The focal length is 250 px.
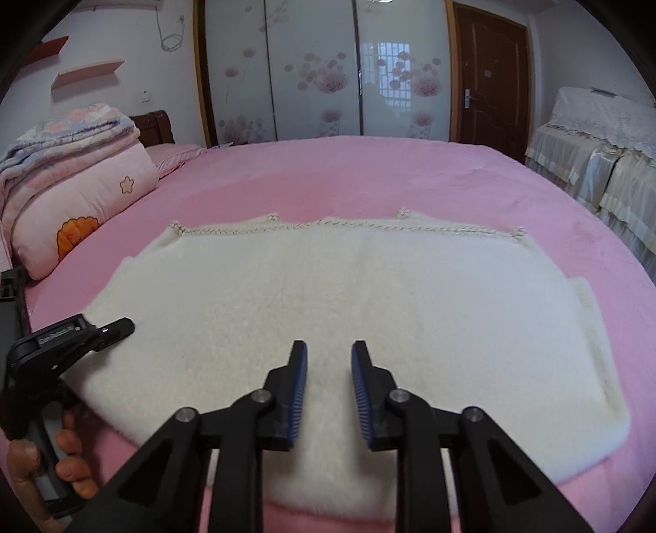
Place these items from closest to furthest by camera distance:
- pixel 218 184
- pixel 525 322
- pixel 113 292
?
pixel 525 322
pixel 113 292
pixel 218 184

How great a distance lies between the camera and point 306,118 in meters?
1.694

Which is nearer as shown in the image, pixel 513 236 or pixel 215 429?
pixel 215 429

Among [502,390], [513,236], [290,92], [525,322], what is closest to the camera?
[502,390]

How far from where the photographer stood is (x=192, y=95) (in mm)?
1487

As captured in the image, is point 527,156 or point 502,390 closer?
point 502,390

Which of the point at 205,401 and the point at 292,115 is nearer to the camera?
the point at 205,401

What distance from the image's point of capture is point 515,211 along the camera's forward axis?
0.370 meters

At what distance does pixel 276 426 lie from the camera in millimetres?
69

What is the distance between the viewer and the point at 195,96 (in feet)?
5.009

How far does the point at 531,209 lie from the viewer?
382mm

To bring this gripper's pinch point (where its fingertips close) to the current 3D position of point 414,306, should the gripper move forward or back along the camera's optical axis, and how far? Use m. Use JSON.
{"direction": "forward", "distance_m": 0.062}

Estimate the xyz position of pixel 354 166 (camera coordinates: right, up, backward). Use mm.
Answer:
(71, 314, -628)

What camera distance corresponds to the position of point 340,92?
151.1cm

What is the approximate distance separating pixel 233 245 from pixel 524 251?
36.8 cm

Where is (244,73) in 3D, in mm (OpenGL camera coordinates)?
(-700, 1742, -1468)

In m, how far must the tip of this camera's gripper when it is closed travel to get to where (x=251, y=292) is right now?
0.116

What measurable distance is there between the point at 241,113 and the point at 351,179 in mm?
1905

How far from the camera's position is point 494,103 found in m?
1.646

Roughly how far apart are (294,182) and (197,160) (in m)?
0.970

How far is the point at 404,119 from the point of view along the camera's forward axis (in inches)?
61.37

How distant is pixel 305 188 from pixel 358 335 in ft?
1.309

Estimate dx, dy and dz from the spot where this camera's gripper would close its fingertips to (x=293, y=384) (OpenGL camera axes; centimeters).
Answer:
(-1.5, -0.3, 3.8)

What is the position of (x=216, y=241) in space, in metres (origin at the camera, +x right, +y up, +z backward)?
(-0.149, 0.054, -0.306)

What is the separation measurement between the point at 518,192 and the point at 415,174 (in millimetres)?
274

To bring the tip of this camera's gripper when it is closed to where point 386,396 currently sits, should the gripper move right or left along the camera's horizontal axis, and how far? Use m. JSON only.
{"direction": "right", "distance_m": 0.019}

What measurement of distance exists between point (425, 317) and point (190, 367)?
0.595ft
